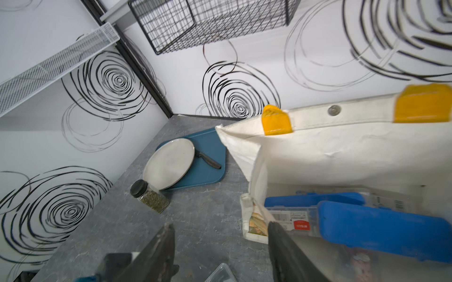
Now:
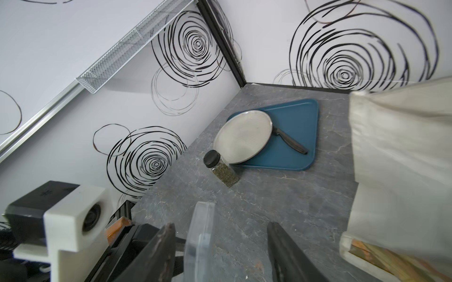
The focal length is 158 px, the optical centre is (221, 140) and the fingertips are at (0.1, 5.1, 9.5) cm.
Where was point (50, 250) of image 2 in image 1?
out of view
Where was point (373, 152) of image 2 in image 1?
[238, 159]
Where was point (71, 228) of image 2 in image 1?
out of view
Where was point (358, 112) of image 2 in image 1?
[222, 137]
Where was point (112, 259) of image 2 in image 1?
out of view
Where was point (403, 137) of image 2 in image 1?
[240, 149]
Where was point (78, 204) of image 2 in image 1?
out of view
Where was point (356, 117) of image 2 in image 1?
[223, 140]
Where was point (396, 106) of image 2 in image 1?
[236, 133]
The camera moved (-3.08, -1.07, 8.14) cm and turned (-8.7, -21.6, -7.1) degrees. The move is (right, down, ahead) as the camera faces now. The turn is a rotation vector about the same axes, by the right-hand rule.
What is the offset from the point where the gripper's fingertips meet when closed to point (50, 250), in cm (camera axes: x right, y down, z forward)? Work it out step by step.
In image 1: out of view, so can't triangulate
Depth ≈ 9.8 cm
Right of the camera ≈ -10.6 cm
Down from the camera ≈ 6.4 cm
From the fingertips = (right, down, depth) - fingertips = (-10.6, 6.4, 9.8) - (0.1, 5.1, 9.5) = (-10.7, 1.3, 0.3) cm
If I closed now, would that point be between the fingertips? no
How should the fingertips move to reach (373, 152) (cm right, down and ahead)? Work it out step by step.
In image 1: (238, 159)
Lens distortion: small
Without the rotation = (238, 159) rotated by (8.7, 21.6, 7.1) degrees = (302, 142)
Disparity in x = 302 - 373 = -71 px
Pixels from centre = 302 - 221 = 81 px
Depth = (focal length · move right - pixels from centre · move ahead) / disparity = (158 · (-3.08) - 81 · 8.14) / (-71) = (-486.64 - 659.34) / (-71) = -1145.98 / (-71) = 16.1 cm
Right of the camera ≈ 15.6 cm
Down from the camera ≈ 1.1 cm
From the fingertips = (right, down, depth) - fingertips = (15.6, 1.1, 16.1) - (0.1, 5.1, 9.5) = (15.5, -4.0, 6.6) cm
If I closed now, would that point be between the fingertips? no
